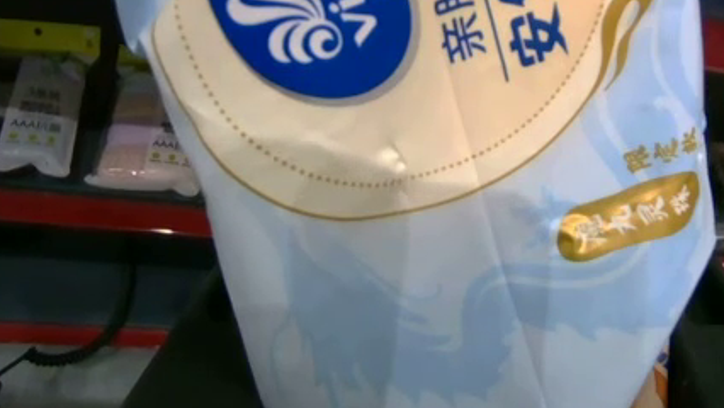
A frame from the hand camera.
Camera-to-surface at <101, 181> range?
69 cm
How far from the camera would you say the surface at <41, 181> is?
68 cm
Distance between the surface at <101, 181> and the surface at <84, 342> please
47 cm
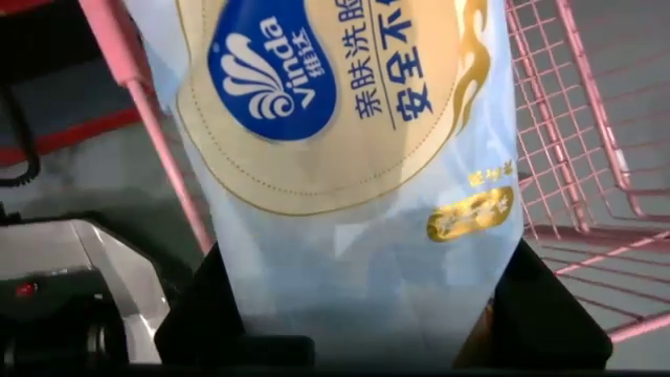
Camera-to-surface at <120, 95> range?
75 cm
How far from the camera would you say the surface at <128, 196> is?
87 cm
Distance between the surface at <87, 127> and the surface at <180, 234> please
32 cm
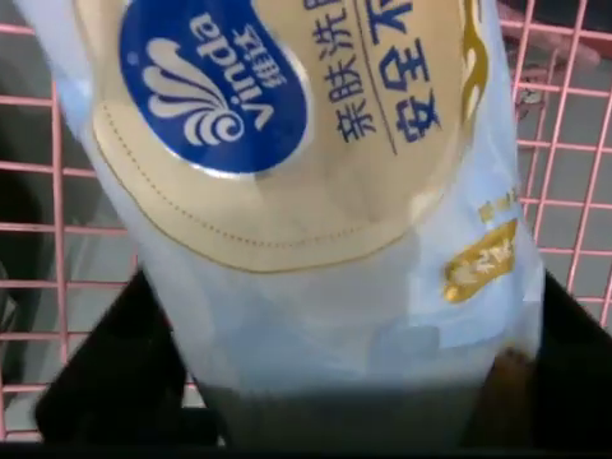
Camera-to-surface at <0, 78> range?
68 cm
How far from the camera would you say the surface at <18, 116> is?
70 cm
Distance between the surface at <18, 116> and the surface at <26, 86> please
6 cm
